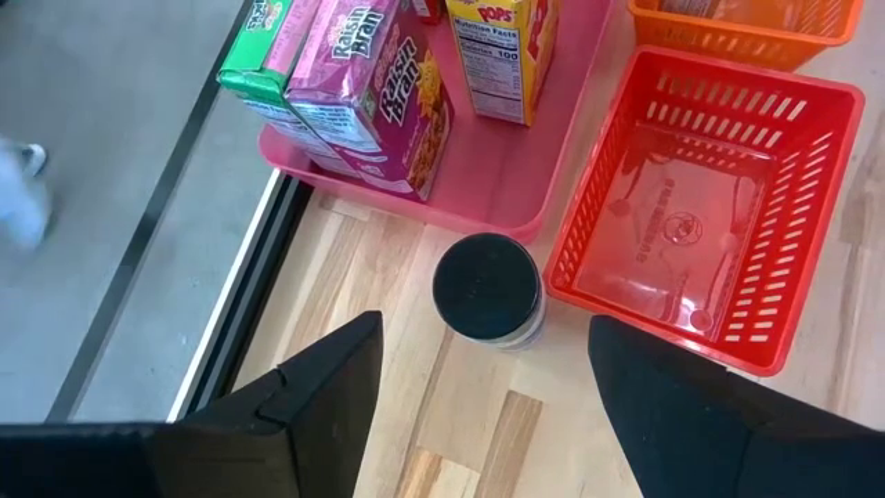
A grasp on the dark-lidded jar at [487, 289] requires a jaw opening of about 2 inches.
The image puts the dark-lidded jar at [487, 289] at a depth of 7 inches.
